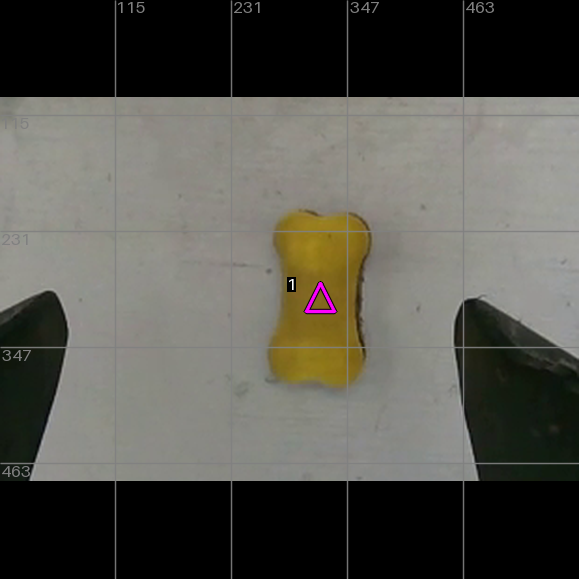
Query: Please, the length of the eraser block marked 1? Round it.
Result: ~7 cm
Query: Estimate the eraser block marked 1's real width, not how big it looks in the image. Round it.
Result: ~3 cm
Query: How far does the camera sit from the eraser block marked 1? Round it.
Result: ~31 cm
